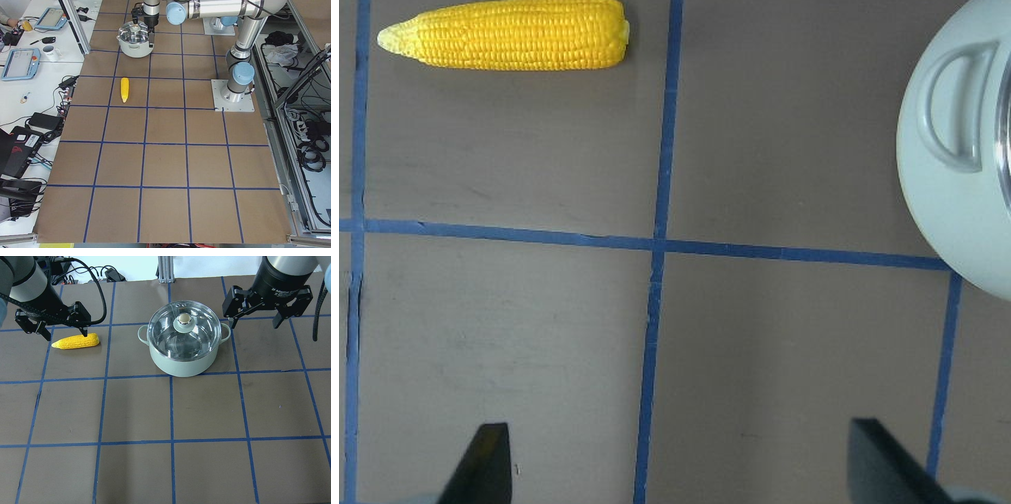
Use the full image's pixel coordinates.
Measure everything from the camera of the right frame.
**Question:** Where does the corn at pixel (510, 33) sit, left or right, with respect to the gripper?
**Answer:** Left.

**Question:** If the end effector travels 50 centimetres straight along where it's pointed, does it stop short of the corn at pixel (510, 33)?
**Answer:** No.

